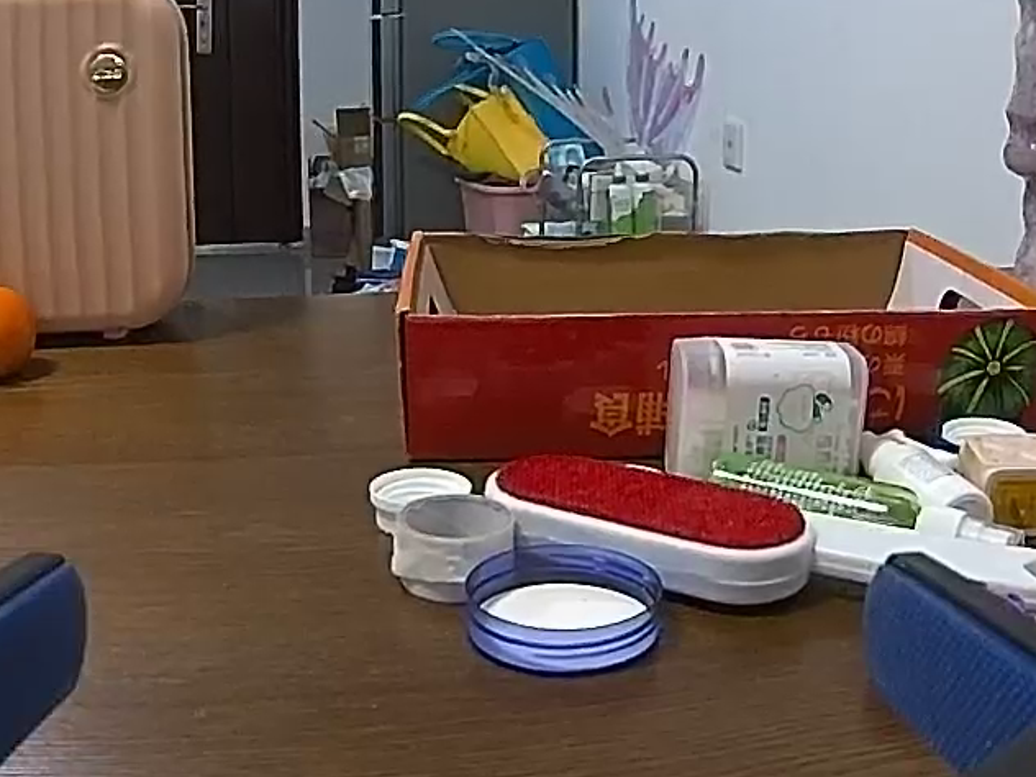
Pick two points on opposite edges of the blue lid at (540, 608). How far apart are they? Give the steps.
Real span: about 6.6 cm
Edge pixels: (468, 608), (663, 608)
Span in pixels = 663 - 468 = 195 px
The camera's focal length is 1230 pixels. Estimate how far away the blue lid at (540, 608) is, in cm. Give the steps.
Depth = focal length * real span / span in pixels = 1230 * 6.6 / 195 = 41.6 cm
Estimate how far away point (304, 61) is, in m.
5.085
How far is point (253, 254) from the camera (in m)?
4.932
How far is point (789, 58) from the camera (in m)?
2.010
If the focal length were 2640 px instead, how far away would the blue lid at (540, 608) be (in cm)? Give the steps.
Depth = focal length * real span / span in pixels = 2640 * 6.6 / 195 = 89.4 cm
